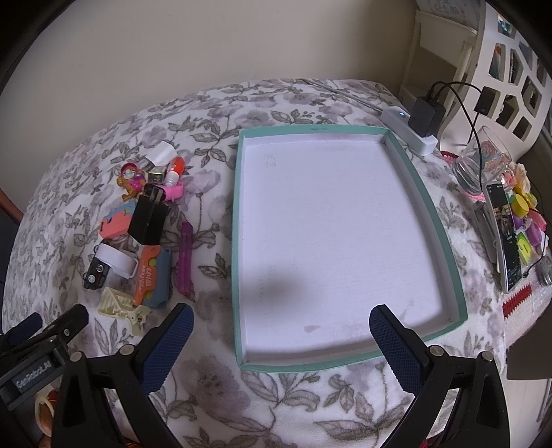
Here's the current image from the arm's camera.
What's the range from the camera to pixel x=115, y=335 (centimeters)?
18.2
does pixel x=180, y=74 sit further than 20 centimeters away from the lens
Yes
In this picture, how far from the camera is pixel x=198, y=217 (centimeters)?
24.5
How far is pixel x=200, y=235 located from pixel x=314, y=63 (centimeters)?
50.5
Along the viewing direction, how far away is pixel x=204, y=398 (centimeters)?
15.5
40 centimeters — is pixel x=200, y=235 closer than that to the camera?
Yes
